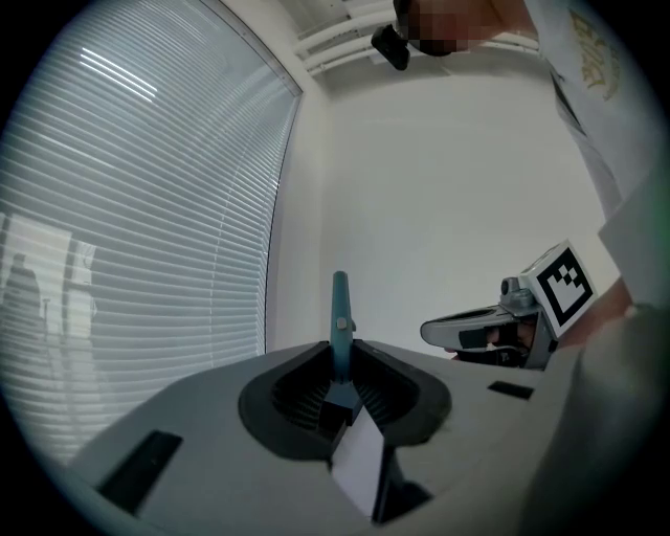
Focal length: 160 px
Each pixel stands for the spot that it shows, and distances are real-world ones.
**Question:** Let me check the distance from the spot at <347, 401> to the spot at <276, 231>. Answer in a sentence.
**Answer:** The spot at <347, 401> and the spot at <276, 231> are 22.3 in apart.

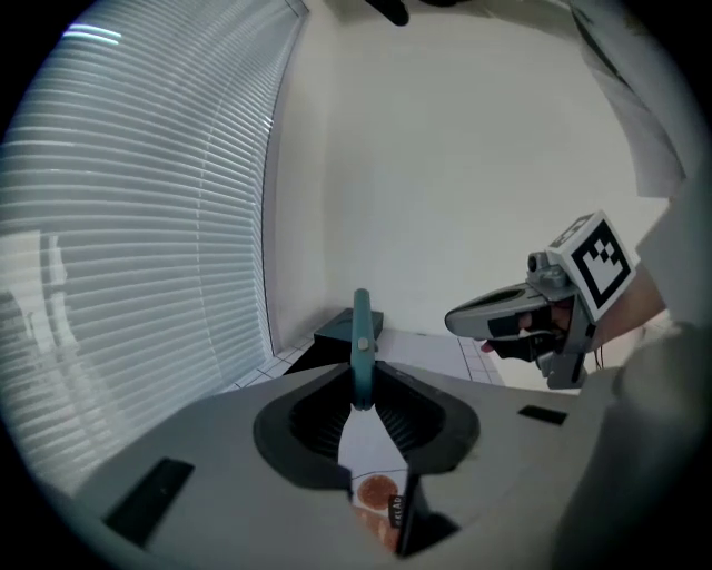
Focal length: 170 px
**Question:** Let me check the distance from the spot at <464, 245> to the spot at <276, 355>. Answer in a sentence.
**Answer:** The spot at <464, 245> and the spot at <276, 355> are 26.4 in apart.

